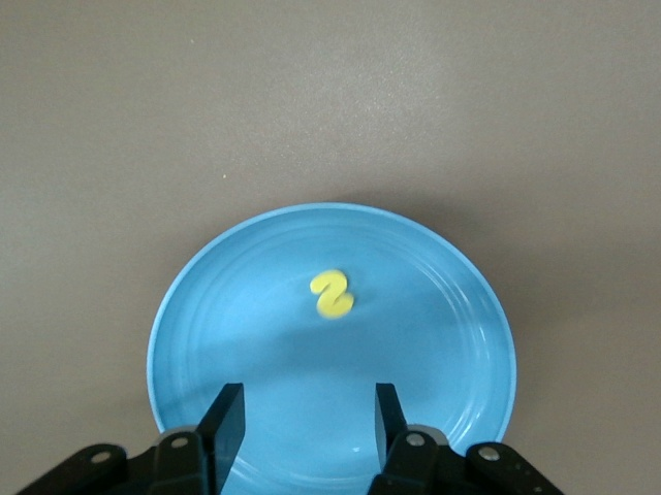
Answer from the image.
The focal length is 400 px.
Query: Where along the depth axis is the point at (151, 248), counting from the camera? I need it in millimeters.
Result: About 224 mm
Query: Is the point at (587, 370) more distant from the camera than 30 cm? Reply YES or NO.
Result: NO
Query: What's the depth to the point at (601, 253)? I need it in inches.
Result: About 8.6 in
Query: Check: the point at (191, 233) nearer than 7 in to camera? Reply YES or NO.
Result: NO
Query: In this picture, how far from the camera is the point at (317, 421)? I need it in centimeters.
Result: About 23.7 cm
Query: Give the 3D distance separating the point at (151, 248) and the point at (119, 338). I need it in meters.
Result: About 0.060 m
